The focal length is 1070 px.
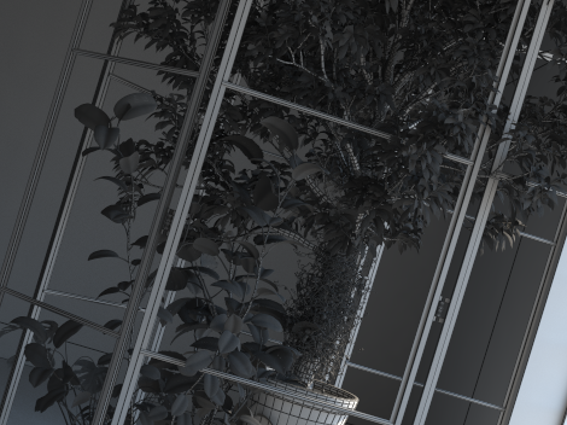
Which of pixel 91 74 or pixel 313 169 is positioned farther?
pixel 91 74

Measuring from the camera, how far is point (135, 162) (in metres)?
4.39

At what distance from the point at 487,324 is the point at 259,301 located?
125 inches

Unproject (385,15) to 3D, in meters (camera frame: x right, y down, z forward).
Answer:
(0.47, -0.91, 5.00)

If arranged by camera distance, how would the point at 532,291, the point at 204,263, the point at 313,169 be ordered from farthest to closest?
the point at 532,291 > the point at 204,263 > the point at 313,169

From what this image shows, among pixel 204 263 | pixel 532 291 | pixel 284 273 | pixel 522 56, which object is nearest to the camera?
pixel 204 263

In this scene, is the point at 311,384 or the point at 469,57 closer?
the point at 469,57

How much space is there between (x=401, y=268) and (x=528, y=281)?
3.05 meters

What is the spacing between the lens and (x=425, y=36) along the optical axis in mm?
4886

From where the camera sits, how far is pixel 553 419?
6.74 metres

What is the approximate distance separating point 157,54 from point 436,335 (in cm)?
366

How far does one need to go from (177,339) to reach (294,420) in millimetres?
5194

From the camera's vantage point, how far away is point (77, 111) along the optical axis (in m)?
4.35

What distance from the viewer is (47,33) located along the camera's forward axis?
33.1ft

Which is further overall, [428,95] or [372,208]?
[428,95]

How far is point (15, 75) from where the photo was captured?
1006 centimetres

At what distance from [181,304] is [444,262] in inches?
63.4

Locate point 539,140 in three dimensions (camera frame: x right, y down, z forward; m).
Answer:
(1.25, -0.35, 5.19)

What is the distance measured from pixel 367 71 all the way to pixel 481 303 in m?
3.87

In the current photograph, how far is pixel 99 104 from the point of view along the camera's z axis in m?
5.28

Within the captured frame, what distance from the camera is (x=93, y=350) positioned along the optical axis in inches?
395

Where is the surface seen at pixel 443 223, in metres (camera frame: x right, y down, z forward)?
(1.54, 0.11, 10.28)

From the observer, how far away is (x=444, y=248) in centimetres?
437
